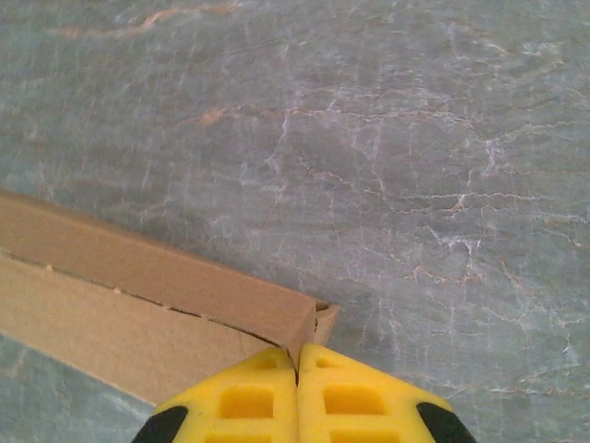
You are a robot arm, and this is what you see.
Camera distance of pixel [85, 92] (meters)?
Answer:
0.317 m
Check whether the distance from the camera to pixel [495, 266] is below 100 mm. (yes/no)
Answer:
no
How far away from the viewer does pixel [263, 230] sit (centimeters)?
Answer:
26.7 cm
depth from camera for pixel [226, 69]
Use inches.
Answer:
11.8 in
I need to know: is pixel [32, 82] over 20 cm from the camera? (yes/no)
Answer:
yes
